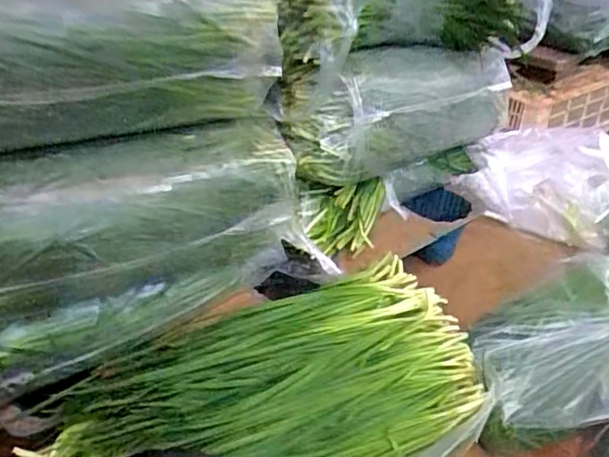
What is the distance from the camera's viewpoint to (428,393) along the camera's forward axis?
0.738 meters

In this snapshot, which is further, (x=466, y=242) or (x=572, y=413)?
(x=466, y=242)

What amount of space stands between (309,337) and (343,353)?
0.210ft

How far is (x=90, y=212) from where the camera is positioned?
689mm

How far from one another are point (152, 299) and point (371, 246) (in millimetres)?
410

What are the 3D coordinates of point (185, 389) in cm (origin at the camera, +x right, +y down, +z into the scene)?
(-15.7, 21.2, 74.7)

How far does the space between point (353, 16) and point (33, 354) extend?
2.225 ft

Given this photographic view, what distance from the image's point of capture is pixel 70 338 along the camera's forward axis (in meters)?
0.801

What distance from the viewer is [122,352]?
851 millimetres

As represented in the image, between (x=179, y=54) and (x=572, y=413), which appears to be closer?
(x=179, y=54)

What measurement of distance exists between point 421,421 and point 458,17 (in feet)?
2.468

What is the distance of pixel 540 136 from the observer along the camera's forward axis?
1350mm

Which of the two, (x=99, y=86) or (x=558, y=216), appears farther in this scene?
(x=558, y=216)

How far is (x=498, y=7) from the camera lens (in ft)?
3.690

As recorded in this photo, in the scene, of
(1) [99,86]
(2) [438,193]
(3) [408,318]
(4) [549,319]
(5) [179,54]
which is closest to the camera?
(1) [99,86]

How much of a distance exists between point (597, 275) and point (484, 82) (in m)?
0.424

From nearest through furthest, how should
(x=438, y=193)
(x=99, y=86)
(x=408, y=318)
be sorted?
(x=99, y=86)
(x=408, y=318)
(x=438, y=193)

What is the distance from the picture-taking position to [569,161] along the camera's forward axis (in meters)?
1.325

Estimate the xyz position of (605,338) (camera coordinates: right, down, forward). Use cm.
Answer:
(47.4, 17.4, 89.4)

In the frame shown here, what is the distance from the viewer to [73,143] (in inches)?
27.58

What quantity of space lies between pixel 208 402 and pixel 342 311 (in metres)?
0.236

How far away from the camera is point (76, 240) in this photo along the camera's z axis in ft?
2.231

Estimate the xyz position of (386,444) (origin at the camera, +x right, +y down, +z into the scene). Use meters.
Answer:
(0.101, 0.264, 0.694)
